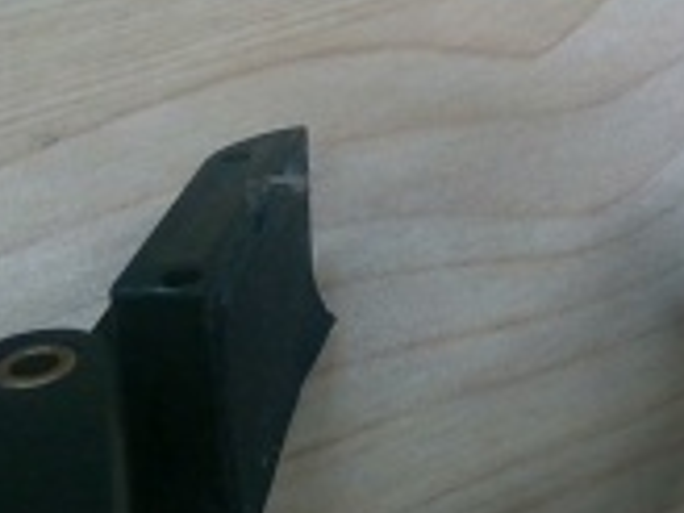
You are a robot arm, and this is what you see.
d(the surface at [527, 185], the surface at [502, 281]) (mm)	14
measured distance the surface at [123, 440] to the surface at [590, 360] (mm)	61
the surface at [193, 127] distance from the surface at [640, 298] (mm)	62
